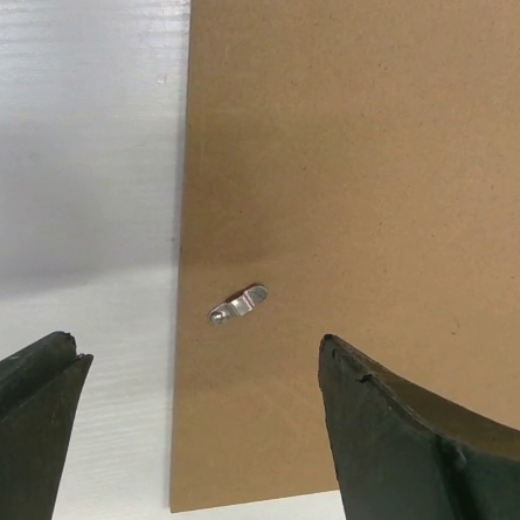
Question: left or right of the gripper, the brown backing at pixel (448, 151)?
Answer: Right.

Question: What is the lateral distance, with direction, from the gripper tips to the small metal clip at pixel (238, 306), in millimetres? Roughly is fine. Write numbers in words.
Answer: Right fourteen millimetres.

